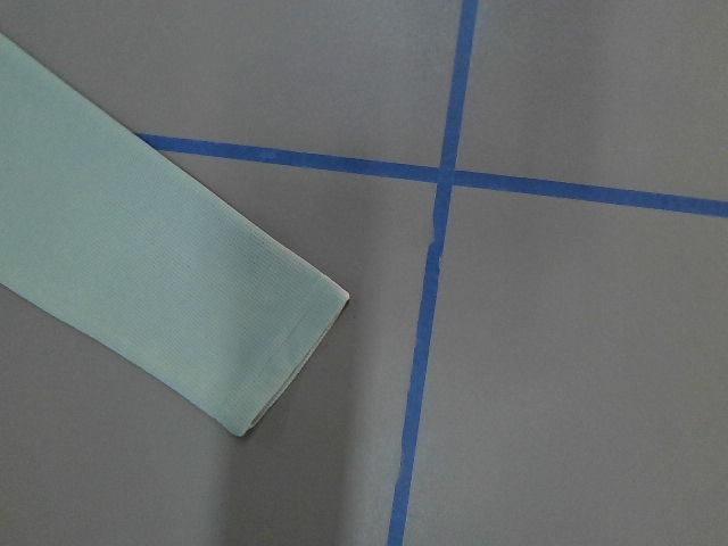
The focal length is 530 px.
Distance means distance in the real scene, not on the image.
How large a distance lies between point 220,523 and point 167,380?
0.106 metres

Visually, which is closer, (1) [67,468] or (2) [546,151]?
(2) [546,151]

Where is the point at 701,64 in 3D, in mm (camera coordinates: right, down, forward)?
(214, -132, 334)

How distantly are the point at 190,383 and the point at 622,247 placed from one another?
0.998ft

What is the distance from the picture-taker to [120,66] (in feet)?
1.208

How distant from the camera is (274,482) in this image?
362 mm

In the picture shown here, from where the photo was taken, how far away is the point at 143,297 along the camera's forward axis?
14.50 inches

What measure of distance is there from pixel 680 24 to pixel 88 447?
0.491 meters

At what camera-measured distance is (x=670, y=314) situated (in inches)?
13.33

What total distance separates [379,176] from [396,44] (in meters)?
0.088

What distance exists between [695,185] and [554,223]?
91mm

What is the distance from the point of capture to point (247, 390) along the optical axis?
36.2 centimetres

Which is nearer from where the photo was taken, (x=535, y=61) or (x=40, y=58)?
(x=535, y=61)

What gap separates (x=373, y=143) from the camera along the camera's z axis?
353 millimetres

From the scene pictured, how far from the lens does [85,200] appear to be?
371 mm

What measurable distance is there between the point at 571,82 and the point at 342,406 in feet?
0.859

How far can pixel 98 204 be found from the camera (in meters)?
0.370

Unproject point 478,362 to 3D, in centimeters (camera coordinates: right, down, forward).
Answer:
(7.5, 6.0, 34.9)

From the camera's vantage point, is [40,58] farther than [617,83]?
Yes

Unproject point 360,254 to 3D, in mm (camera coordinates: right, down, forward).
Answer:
(-4, -12, 355)

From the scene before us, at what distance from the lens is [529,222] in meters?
0.345
